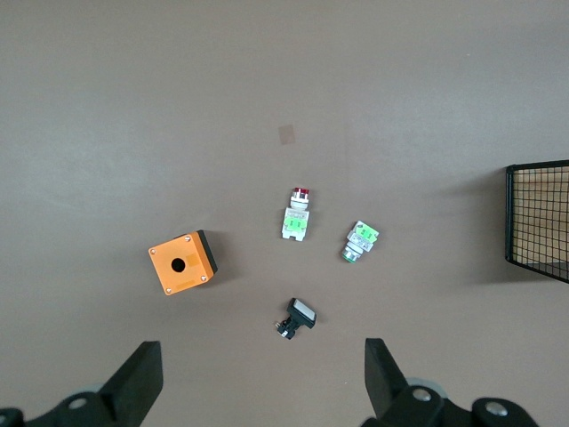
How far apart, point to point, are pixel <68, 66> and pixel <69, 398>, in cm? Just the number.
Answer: 61
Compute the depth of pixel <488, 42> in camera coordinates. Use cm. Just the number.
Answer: 53
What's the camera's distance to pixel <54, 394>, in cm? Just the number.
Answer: 62
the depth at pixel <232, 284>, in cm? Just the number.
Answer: 58
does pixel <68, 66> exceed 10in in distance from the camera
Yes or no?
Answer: Yes.
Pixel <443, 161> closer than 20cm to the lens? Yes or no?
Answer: No.
